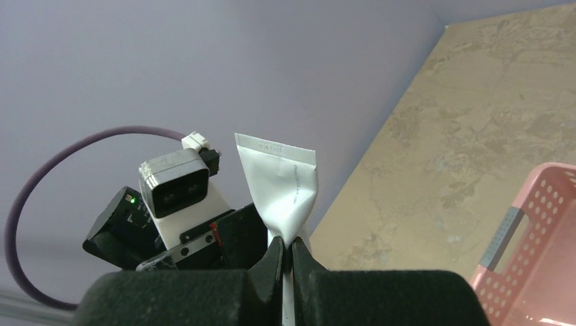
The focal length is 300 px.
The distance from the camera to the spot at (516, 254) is 35cm.
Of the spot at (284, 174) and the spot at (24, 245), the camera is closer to the spot at (284, 174).
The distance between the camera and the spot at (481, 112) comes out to 54cm.
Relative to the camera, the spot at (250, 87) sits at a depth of 64cm.
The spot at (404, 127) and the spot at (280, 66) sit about 32cm from each other.
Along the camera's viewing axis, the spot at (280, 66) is 65cm out.
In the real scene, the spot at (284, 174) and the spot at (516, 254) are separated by 37cm, point to point.
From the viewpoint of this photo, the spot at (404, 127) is 69cm away.
